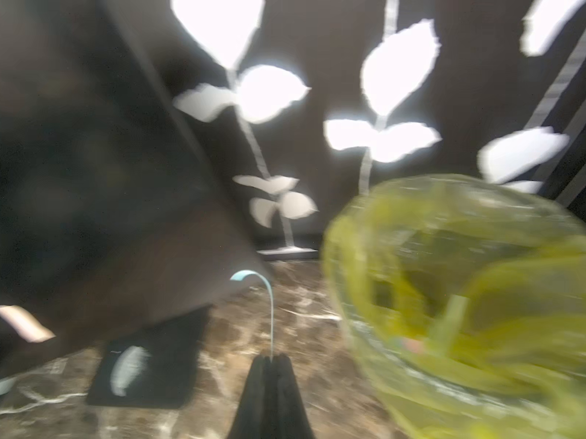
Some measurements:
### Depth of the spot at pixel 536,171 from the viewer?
Looks like 0.450m.

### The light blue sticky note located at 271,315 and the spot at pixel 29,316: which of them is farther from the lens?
The light blue sticky note located at 271,315, it's more distant.

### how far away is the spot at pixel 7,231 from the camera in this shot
Estimated at 0.188m.

